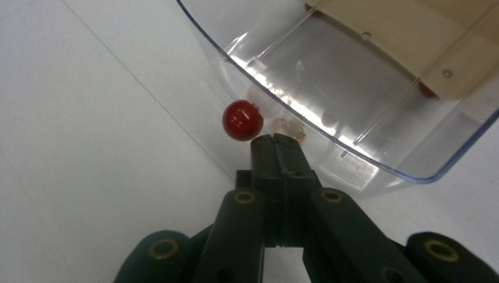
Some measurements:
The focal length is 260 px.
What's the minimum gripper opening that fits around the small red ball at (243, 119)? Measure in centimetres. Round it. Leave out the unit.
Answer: 2
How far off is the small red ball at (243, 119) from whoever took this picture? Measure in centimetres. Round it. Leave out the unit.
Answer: 11
